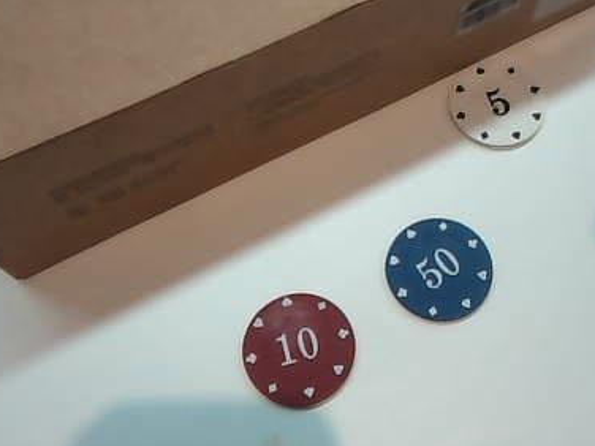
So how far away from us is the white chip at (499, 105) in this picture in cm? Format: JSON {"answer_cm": 28.0}
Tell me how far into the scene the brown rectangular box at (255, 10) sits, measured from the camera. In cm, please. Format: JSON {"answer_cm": 22.4}
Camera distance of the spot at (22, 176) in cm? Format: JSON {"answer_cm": 21.7}
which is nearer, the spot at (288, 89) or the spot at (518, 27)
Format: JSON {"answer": "spot at (288, 89)"}
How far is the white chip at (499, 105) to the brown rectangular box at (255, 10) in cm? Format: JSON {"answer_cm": 11.1}
